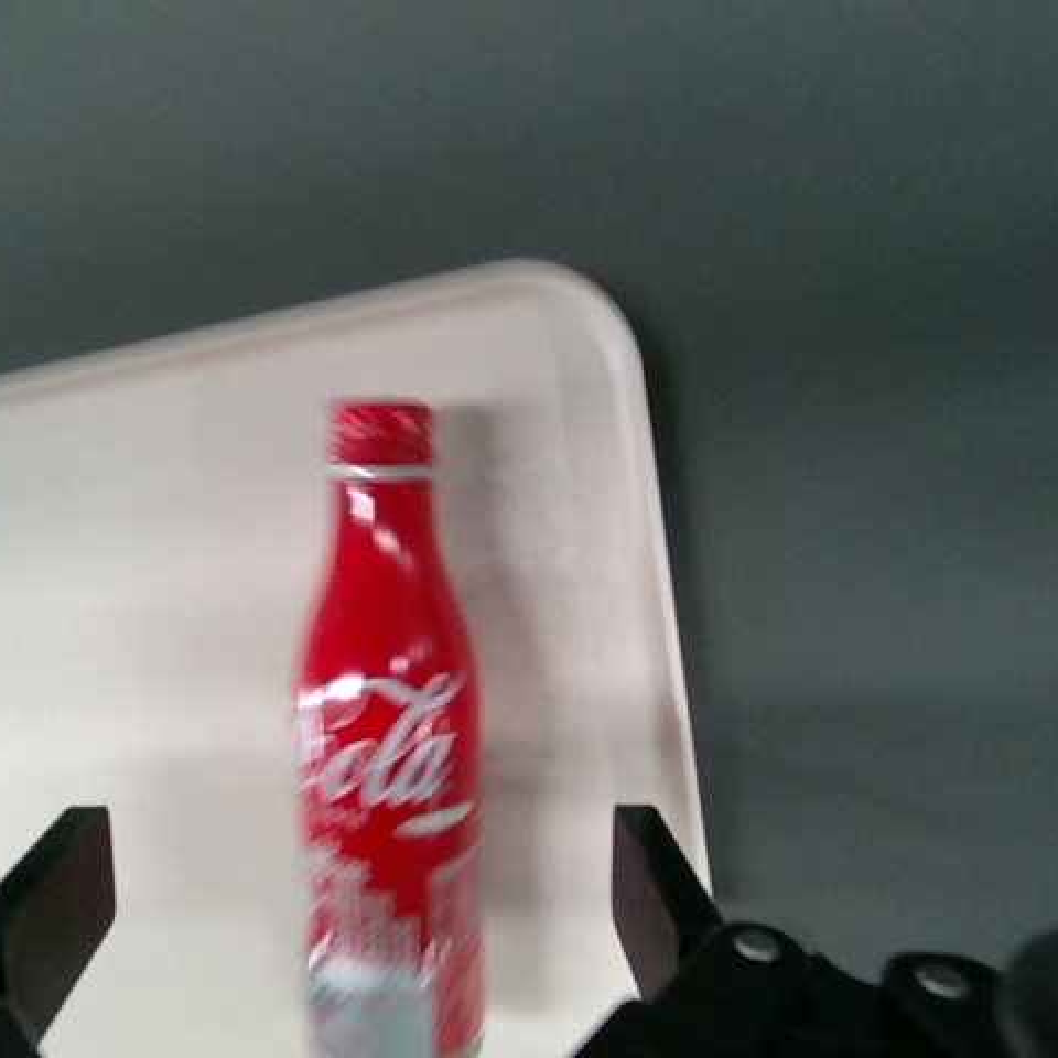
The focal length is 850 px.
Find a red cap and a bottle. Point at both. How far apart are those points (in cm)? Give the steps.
Red cap: pixel (369, 430), depth ≈ 23.7 cm
Bottle: pixel (389, 693), depth ≈ 23.1 cm
Offset in the image plane ≈ 7.2 cm
Depth offset = 23.7 − 23.1 = 0.6 cm
Distance = √(offset in the image plane² + depth offset²) = √(7.2² + 0.6²) = 7.2 cm
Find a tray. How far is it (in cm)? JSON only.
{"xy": [7, 600], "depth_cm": 32.2}
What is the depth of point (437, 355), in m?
0.270
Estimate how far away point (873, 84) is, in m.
0.234
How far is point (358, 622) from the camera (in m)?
0.234
